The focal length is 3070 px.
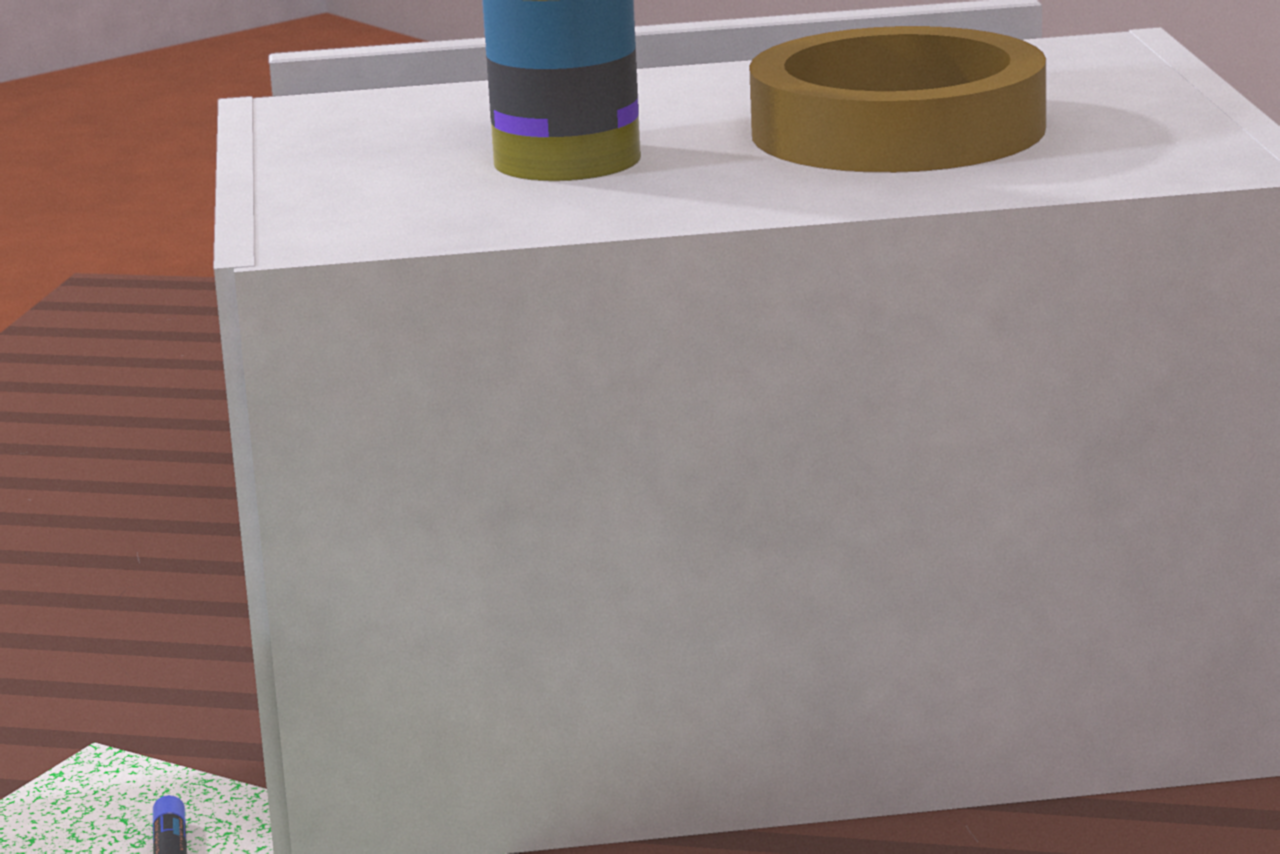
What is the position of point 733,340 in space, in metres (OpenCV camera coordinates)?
(0.029, -0.027, 0.956)

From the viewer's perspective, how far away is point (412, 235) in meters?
0.955

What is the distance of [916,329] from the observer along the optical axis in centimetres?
96.3

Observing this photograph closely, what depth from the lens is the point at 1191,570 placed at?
1.004m

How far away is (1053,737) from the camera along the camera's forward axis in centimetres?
102.0

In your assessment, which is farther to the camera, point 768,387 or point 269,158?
point 269,158

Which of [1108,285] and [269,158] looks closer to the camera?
[1108,285]

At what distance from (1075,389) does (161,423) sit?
1.826 feet

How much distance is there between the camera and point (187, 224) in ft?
12.852

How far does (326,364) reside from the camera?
37.13 inches

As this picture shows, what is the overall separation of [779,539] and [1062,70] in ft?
0.758

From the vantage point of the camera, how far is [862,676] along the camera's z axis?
1003 mm

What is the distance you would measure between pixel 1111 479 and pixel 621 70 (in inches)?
8.14

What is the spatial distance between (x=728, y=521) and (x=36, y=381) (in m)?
0.582

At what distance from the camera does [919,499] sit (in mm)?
983

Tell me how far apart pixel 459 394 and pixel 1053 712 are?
22.9 centimetres

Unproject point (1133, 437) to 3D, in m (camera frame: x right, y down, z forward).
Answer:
(0.158, 0.003, 0.985)

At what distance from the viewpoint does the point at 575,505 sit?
0.970m

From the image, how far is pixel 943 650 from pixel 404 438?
0.631 ft

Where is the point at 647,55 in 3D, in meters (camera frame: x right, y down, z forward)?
(0.003, -0.151, 1.249)
